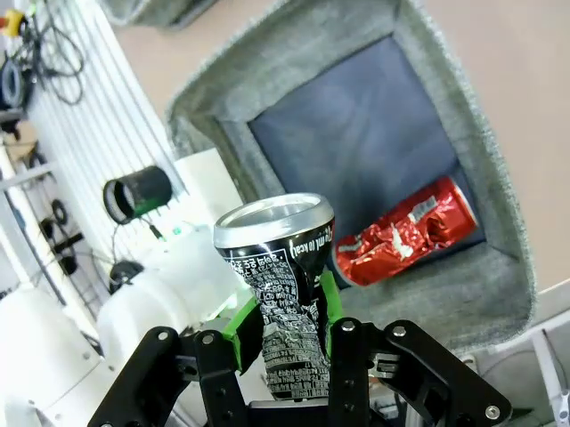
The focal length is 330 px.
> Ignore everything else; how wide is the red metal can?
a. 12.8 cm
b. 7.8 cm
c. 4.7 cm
c
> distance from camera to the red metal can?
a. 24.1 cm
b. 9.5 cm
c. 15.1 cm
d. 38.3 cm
a
